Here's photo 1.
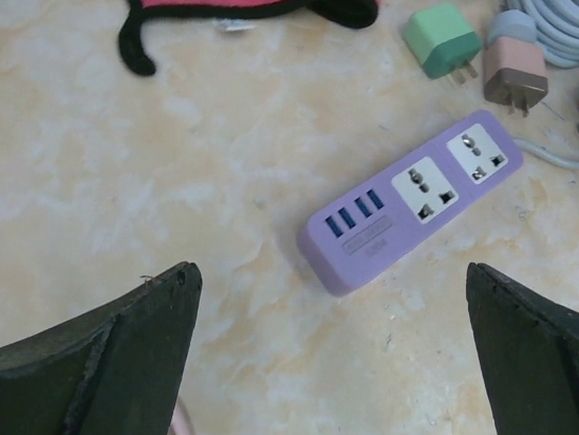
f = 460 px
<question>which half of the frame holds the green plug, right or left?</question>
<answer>Right.</answer>
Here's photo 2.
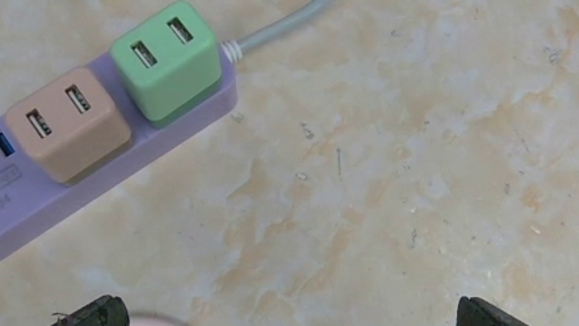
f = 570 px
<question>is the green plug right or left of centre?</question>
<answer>Left.</answer>
